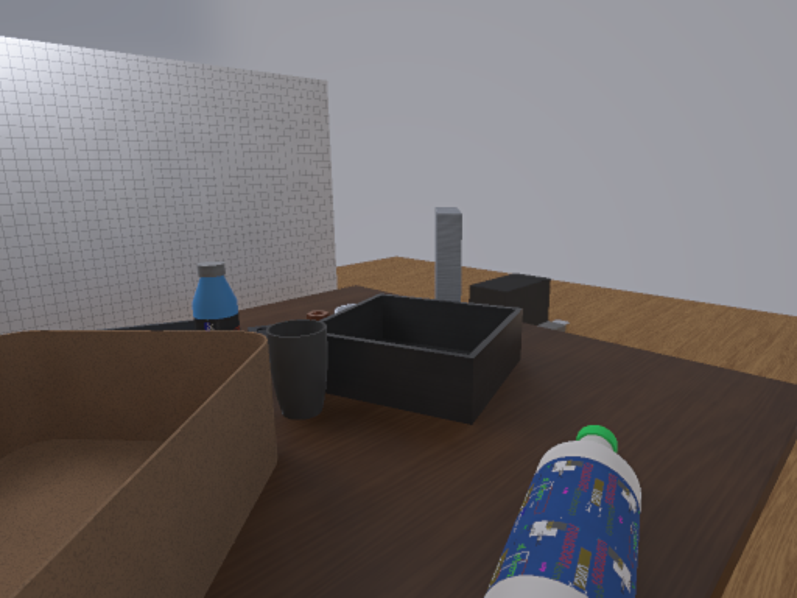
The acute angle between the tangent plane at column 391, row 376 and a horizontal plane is 90 degrees.
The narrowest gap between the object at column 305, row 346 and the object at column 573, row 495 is 23.4cm.
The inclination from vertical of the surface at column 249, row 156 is 0 degrees.
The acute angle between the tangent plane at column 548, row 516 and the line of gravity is 70 degrees.
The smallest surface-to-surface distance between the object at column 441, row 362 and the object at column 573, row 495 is 11.1cm.
